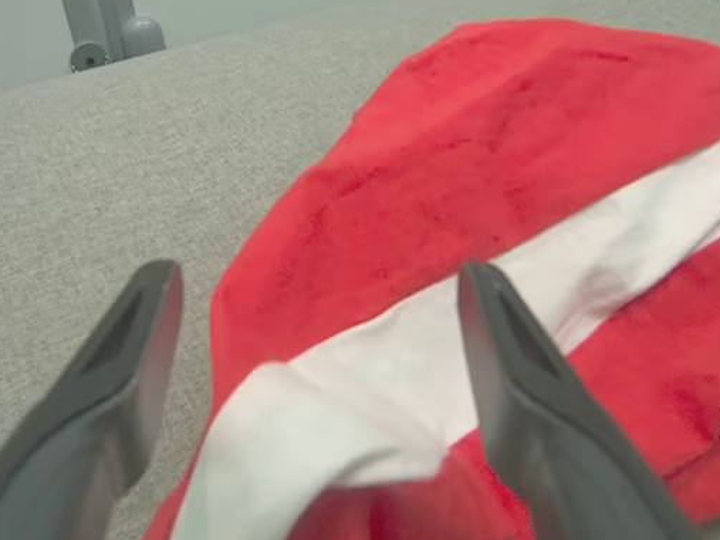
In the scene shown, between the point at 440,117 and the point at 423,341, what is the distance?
0.182ft

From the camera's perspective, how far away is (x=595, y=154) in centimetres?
17.8

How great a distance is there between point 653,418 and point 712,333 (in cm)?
2.6

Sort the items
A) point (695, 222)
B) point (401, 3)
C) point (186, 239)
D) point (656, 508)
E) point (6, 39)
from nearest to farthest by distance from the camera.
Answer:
point (656, 508) → point (695, 222) → point (186, 239) → point (401, 3) → point (6, 39)

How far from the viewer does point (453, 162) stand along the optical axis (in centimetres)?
16.8

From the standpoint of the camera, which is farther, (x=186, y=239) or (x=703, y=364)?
(x=186, y=239)

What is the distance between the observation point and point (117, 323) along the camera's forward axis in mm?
89

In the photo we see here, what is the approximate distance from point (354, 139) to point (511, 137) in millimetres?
39

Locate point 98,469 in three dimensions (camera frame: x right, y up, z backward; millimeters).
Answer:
(-28, -22, -73)

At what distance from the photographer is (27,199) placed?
0.874 feet

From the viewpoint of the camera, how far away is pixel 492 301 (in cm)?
9.7

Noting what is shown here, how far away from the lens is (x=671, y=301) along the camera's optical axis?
177 millimetres

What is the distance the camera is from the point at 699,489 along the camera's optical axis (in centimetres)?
17.6

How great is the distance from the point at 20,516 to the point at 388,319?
0.348 ft

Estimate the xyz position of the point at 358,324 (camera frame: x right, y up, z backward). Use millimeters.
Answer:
(0, -12, -159)

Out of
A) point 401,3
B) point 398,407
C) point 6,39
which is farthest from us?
point 6,39

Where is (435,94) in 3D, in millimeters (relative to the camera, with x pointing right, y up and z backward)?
(20, 46, -182)

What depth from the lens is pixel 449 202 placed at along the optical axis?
0.548 feet

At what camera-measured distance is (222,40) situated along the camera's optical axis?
398mm

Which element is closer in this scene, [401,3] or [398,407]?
[398,407]

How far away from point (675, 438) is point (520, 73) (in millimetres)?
95

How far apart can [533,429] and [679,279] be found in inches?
4.52

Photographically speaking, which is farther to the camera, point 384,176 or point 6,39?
point 6,39
